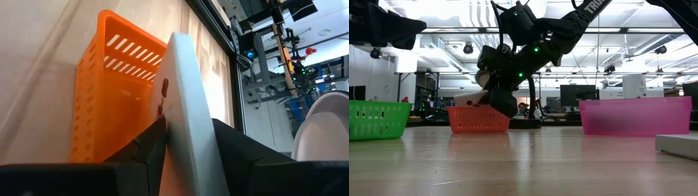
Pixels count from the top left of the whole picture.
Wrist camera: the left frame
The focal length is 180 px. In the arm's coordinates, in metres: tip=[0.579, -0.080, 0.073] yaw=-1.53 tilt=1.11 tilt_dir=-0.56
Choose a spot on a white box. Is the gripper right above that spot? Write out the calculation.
White box: at (188, 103)
Going straight down, the gripper lands at: (118, 144)
Error right in the picture ≈ -0.022 m, after correcting for the viewing angle (in raw pixels, the point is right of the landing spot)
Error up in the picture ≈ 0.004 m
Picture right, in the arm's axes = (cos(yaw), sin(yaw)) = (cos(-1.53), sin(-1.53)) = (0.041, -0.999)
Picture up, in the arm's axes = (-sin(yaw), cos(yaw)) = (0.999, 0.041)
Move = error right · picture right + error up · picture up = -0.022 · (0.041, -0.999) + 0.004 · (0.999, 0.041) = (0.003, 0.022) m
New position = tip + move = (0.579, -0.080) + (0.003, 0.022) = (0.582, -0.058) m
Distance to move = √(0.003² + 0.022²) = 0.022 m
Lined up (within 0.02 m)? 0.022 ≥ 0.02, so no
